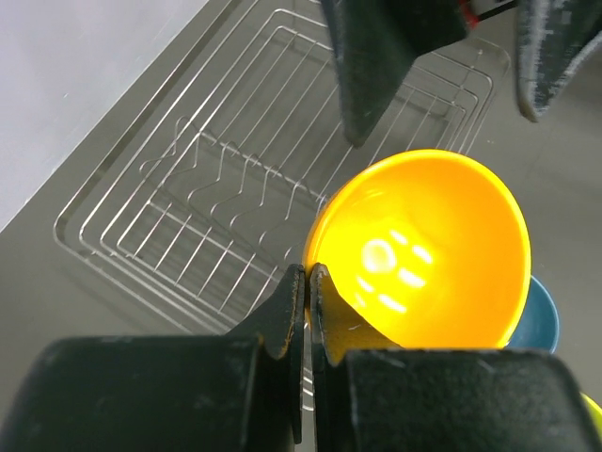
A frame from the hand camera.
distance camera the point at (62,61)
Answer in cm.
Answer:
42.1 centimeters.
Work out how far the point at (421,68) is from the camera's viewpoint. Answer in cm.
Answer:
50.4 centimeters.
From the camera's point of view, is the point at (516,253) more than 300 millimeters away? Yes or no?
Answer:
No.
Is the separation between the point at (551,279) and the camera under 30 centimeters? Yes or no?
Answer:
No.
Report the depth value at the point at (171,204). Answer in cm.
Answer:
45.7 centimeters.
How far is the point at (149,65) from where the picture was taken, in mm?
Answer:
522 millimeters.
